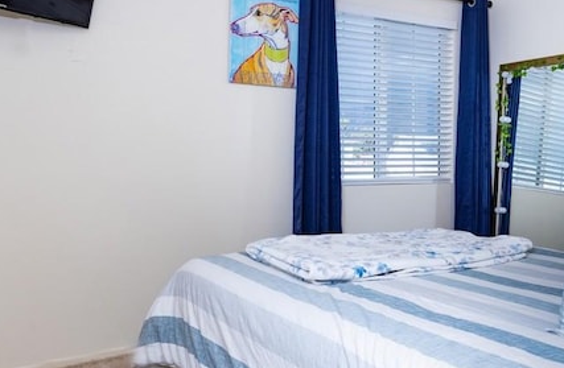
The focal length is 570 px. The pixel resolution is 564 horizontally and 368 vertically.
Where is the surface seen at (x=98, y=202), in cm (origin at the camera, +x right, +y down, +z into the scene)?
(-94, 9, 304)

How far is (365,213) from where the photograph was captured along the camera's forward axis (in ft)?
12.4

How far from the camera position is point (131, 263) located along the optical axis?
10.3ft

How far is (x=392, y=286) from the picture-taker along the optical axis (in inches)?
70.0

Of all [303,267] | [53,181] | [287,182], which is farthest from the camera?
[287,182]

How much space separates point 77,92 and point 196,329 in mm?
1576

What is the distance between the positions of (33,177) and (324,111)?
1.60 meters

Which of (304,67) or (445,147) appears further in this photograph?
(445,147)

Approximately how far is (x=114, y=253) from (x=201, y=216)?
1.64 feet

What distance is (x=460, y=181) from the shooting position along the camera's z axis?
157 inches

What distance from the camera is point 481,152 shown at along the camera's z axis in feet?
12.8

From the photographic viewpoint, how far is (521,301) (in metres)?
1.61

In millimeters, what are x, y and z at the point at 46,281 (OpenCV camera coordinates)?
(-1158, 481, 2954)

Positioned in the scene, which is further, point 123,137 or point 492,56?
point 492,56

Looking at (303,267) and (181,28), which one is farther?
(181,28)

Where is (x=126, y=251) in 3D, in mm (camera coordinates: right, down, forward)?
(-823, 355, 3127)

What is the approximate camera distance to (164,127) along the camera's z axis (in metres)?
3.17

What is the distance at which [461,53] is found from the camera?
3.99 m

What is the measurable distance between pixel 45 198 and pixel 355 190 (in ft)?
6.08

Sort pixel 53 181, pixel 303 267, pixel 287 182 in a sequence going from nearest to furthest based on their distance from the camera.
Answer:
pixel 303 267
pixel 53 181
pixel 287 182

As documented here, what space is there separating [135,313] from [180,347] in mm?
1199

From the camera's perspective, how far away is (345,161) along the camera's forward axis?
12.2 feet

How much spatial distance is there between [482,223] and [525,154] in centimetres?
56
